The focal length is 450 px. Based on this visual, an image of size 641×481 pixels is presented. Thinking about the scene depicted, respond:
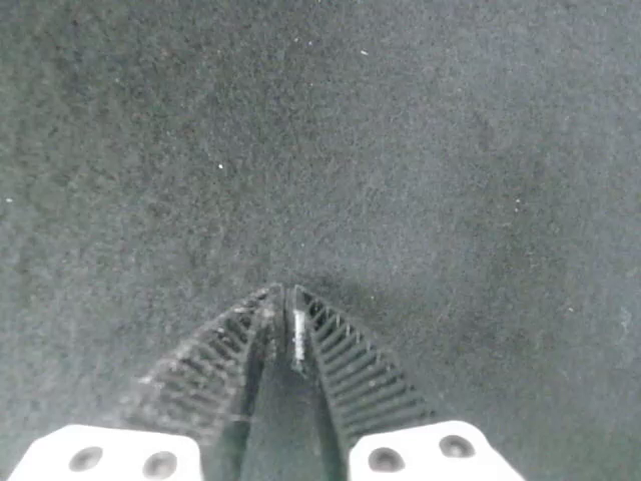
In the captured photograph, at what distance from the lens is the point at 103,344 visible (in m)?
0.123

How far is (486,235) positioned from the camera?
0.143 m

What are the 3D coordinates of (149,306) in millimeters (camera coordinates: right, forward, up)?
(-45, 125, -20)

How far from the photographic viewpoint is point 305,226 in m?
0.129

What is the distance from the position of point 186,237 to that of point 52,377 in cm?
5.0

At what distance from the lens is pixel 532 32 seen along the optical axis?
14.5cm

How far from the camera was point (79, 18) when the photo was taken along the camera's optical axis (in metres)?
0.122

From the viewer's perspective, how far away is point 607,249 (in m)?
0.150

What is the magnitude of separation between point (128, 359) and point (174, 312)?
1.7cm

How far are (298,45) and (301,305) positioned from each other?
7.5cm

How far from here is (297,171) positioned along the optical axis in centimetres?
13.0

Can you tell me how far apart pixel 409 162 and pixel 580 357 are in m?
0.084

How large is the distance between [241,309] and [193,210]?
30mm

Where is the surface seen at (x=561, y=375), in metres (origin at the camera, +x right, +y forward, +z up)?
(0.079, 0.146, -0.045)

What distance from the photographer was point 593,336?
149mm

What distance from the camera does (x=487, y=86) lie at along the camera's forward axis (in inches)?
5.61

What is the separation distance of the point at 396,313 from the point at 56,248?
3.74 inches

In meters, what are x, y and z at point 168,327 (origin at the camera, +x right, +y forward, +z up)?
(-0.040, 0.126, -0.026)
